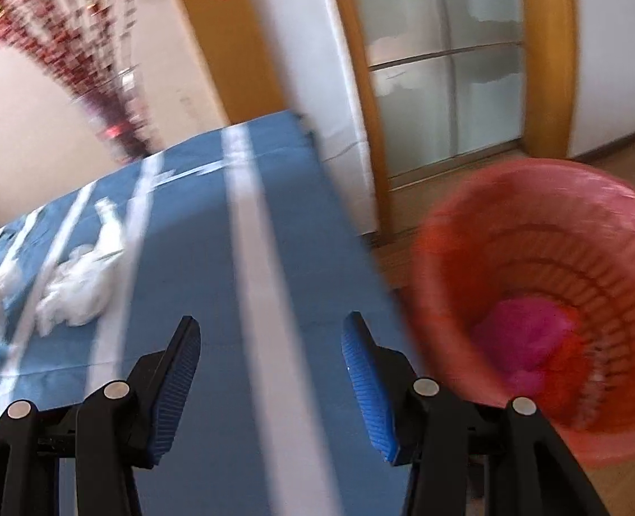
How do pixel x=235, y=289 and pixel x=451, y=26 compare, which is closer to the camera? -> pixel x=235, y=289
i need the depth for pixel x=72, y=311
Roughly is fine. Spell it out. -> twenty-three centimetres
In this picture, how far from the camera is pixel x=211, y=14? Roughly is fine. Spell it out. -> sixty-three centimetres
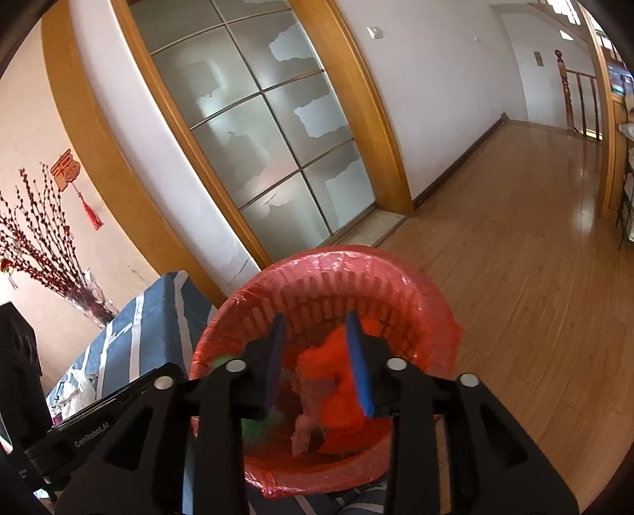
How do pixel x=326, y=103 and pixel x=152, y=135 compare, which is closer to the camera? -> pixel x=152, y=135
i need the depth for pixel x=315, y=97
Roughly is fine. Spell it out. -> one hundred twenty-three centimetres
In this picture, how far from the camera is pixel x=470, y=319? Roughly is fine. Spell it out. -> eighty-five centimetres
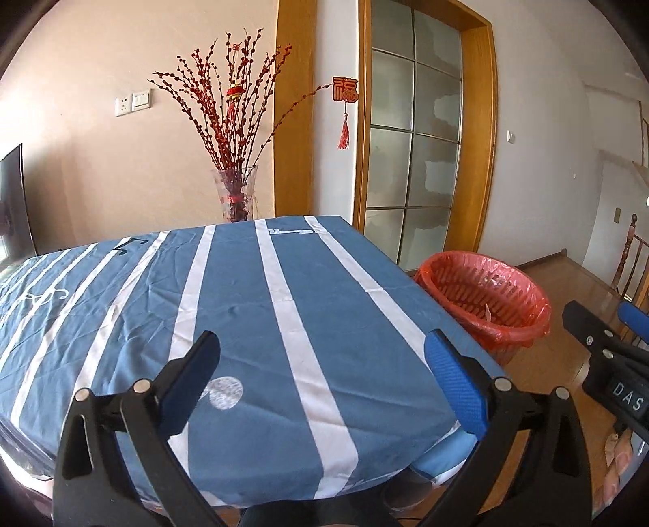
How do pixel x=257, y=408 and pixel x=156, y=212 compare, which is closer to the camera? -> pixel x=257, y=408
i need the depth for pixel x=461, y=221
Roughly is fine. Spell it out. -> one hundred sixty centimetres
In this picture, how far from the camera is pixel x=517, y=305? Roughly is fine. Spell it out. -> forty-two centimetres
